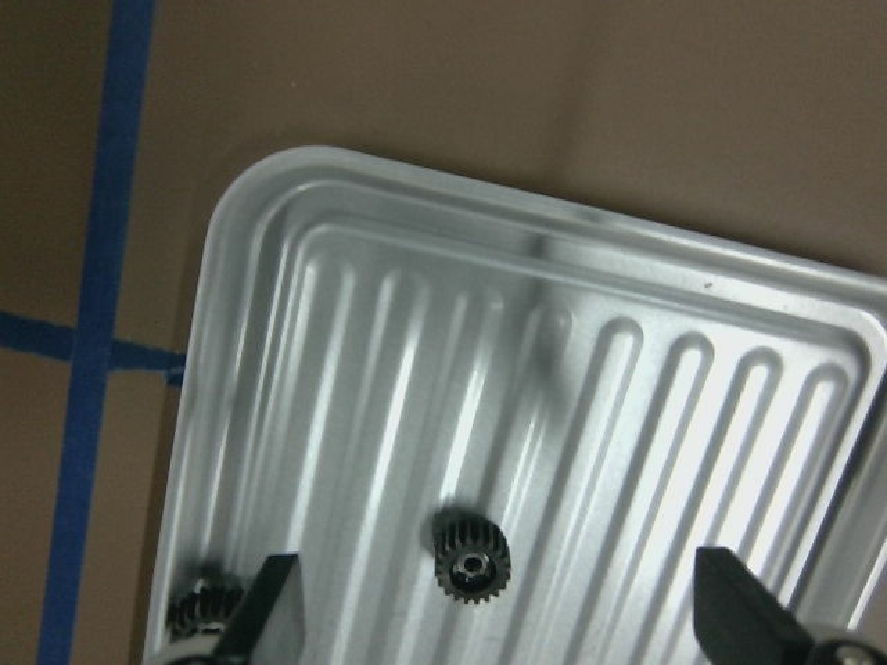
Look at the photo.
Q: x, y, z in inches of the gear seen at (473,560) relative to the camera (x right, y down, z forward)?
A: (0.3, 2.5, 7.2)
